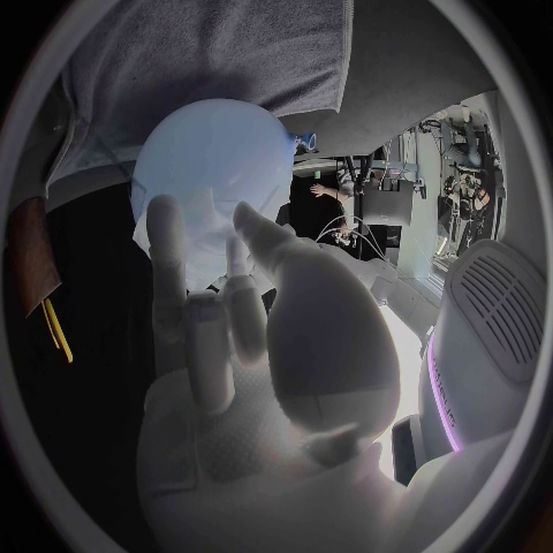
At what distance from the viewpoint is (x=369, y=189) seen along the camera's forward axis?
114.1cm

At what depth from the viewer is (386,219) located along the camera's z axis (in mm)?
1143

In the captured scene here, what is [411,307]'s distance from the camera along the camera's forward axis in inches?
14.77

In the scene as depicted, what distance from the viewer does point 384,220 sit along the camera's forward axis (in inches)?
45.63

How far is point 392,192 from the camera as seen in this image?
1061mm

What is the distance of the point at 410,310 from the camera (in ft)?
1.23

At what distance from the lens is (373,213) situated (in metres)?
1.18
